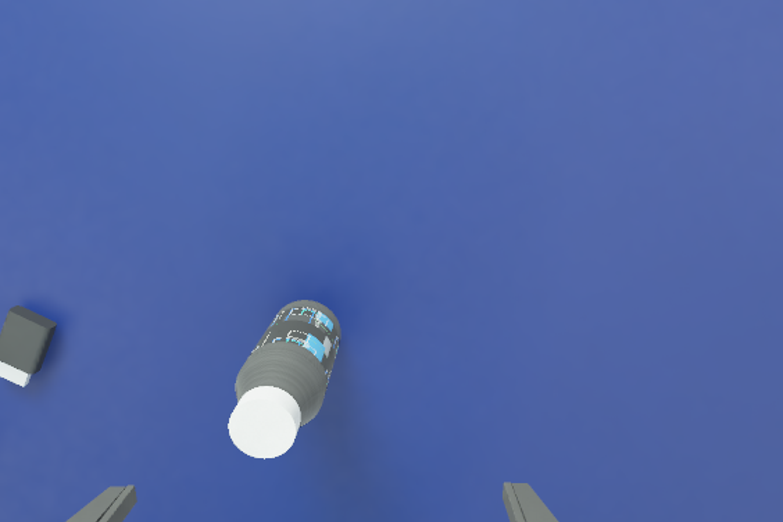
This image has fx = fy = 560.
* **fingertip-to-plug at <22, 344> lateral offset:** Left by 21.7 centimetres
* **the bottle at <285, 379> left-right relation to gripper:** Left
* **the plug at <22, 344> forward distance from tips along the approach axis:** 21.0 centimetres
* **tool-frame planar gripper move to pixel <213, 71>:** Left by 8.1 centimetres, up by 13.1 centimetres
